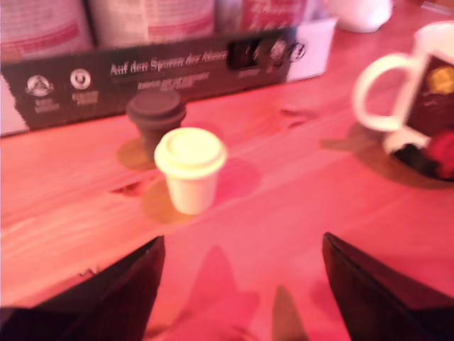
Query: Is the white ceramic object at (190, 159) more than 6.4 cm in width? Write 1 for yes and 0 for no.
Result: 0
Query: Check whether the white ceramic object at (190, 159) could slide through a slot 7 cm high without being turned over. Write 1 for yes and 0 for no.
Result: 1
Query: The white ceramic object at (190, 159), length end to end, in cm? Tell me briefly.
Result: It comes to about 4.7 cm.
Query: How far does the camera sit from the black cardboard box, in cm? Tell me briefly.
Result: It's roughly 22.2 cm from the lens.
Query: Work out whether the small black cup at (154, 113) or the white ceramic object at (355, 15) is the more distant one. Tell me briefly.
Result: I'd go with the white ceramic object.
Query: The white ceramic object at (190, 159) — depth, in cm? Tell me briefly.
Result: I'd say 15.9 cm.
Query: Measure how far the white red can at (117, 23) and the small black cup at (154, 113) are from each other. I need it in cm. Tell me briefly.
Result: Approximately 8.5 cm.
